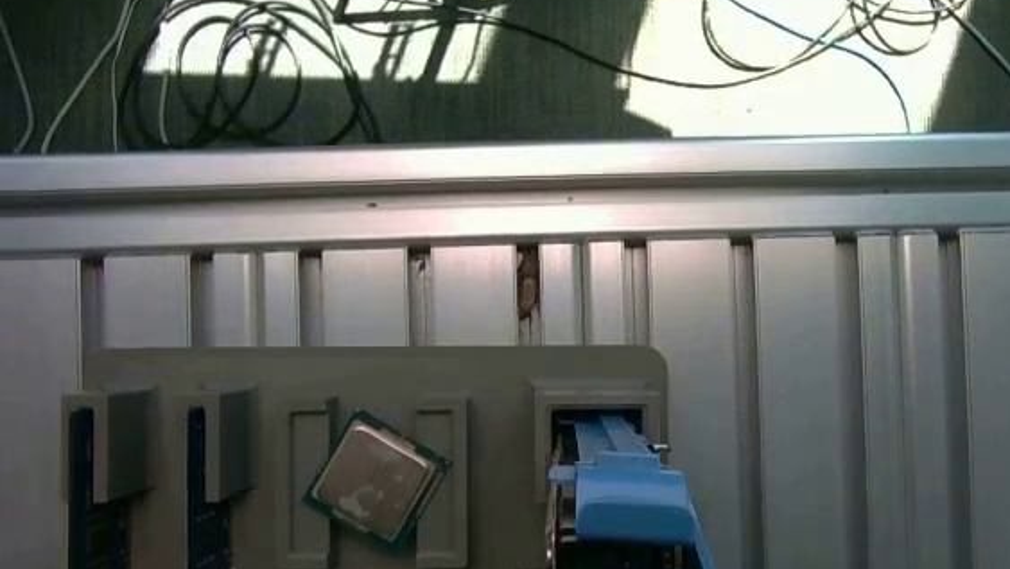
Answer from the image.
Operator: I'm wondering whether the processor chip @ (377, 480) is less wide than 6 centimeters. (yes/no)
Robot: yes
